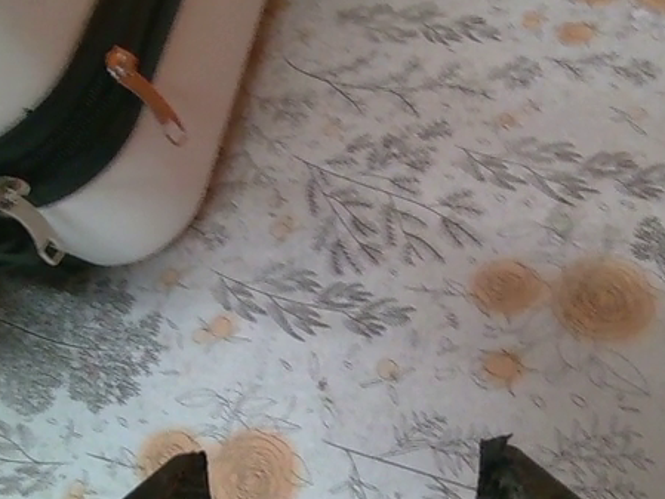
pixel (495, 181) vs pixel (5, 71) depth delta ... 9 centimetres
distance from camera to pixel (62, 327) ... 31 centimetres
pixel (332, 216) / pixel (468, 141) distance ... 8 centimetres
estimated 3D distance, pixel (495, 181) to pixel (221, 122) ... 15 centimetres
distance from camera to pixel (468, 141) ... 31 centimetres
3D distance between pixel (5, 71) and pixel (62, 327) ... 16 centimetres
extra camera distance pixel (221, 122) compared to pixel (37, 441) ... 4 centimetres
distance from camera to pixel (332, 216) ... 31 centimetres
